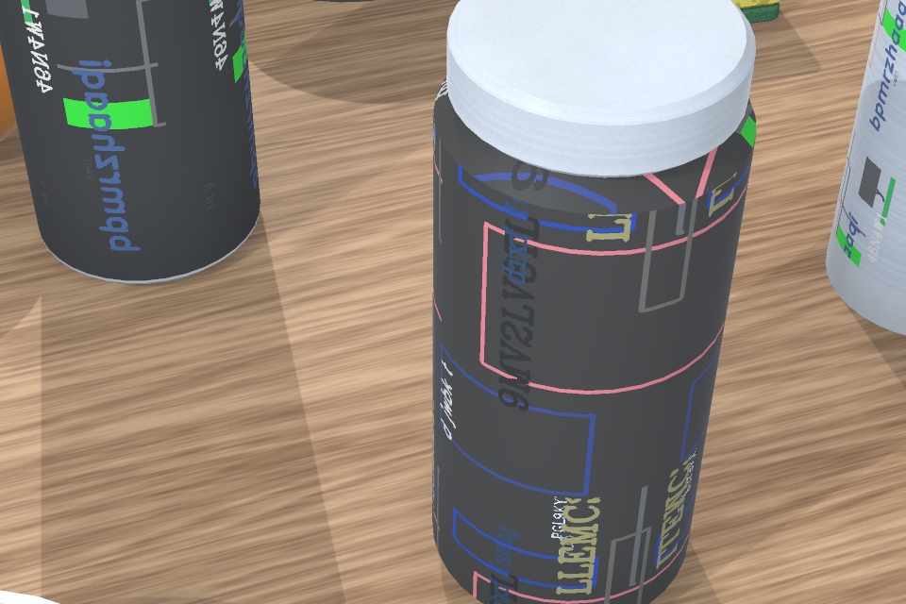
Query: Checking: how far is the spot at column 738, row 232 from my camera right now, in cm?
Result: 32.4
Query: From where this photo was taken, how far away is the jar at column 581, row 286, in cm?
Result: 30.7
Query: depth of the spot at column 121, row 179
In cm, please.
Result: 44.3
Query: What is the depth value of the spot at column 757, row 41, in cm?
Result: 57.1
Query: Let me check the distance from the jar at column 581, row 286 to the spot at column 738, row 232. In cm, please.
Result: 3.8
